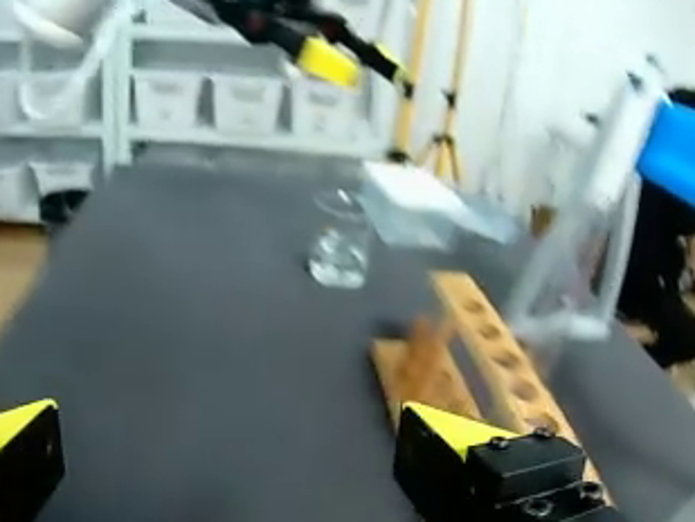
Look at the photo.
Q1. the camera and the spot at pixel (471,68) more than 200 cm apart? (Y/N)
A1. Y

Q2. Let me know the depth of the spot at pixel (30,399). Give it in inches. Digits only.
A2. 10.7

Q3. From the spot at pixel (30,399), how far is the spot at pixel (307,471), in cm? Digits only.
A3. 20.2

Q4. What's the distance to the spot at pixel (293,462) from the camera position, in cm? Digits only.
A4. 29.4

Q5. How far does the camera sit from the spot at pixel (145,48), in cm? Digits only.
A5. 186.4

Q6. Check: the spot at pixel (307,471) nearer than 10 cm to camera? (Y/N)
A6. N

